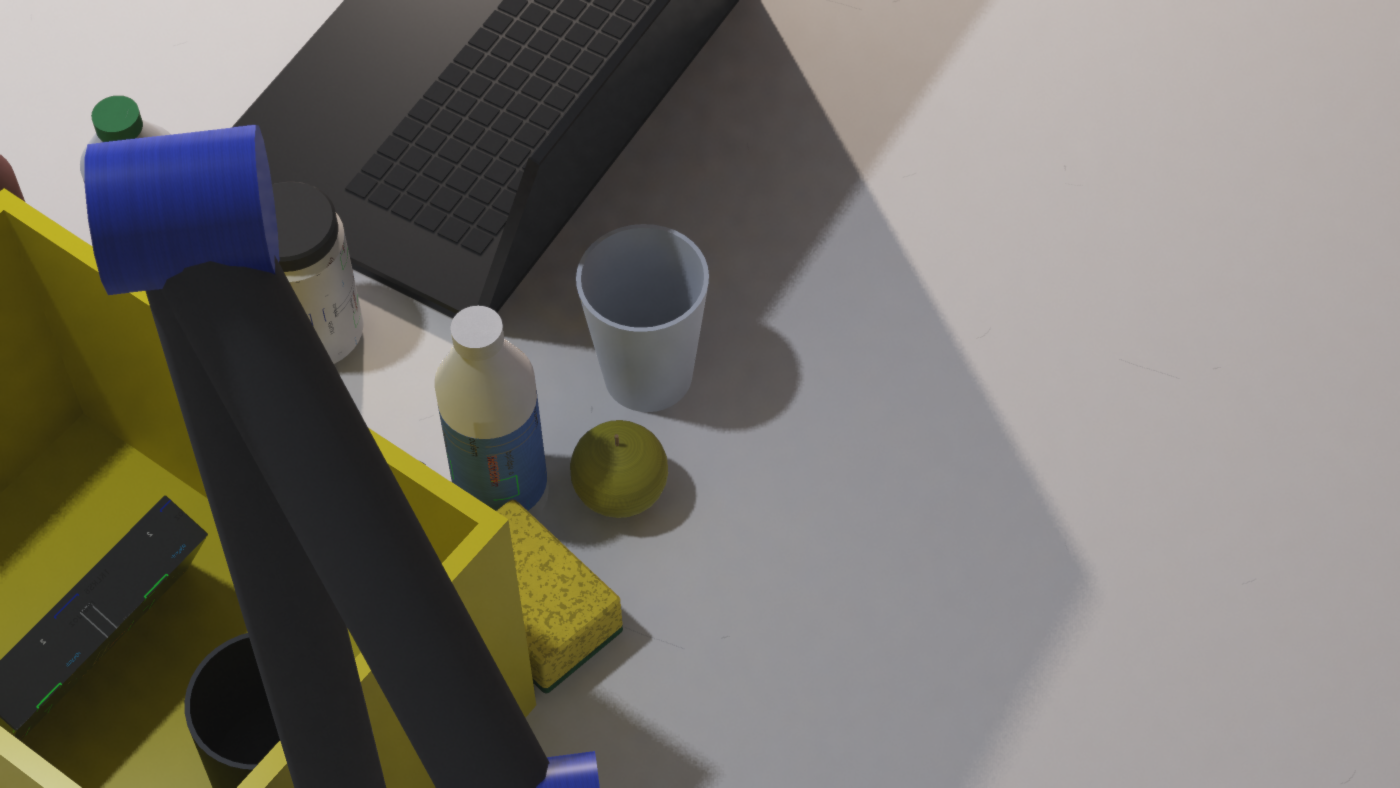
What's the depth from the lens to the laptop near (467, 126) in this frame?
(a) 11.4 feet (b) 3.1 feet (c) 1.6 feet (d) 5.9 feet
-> d
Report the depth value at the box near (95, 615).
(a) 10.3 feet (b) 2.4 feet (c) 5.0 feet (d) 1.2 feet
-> c
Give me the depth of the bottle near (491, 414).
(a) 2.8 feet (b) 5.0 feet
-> b
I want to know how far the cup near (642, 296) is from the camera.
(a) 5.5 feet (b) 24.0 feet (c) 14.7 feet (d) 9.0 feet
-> a
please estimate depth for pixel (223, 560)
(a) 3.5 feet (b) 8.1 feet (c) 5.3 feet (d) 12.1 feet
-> c
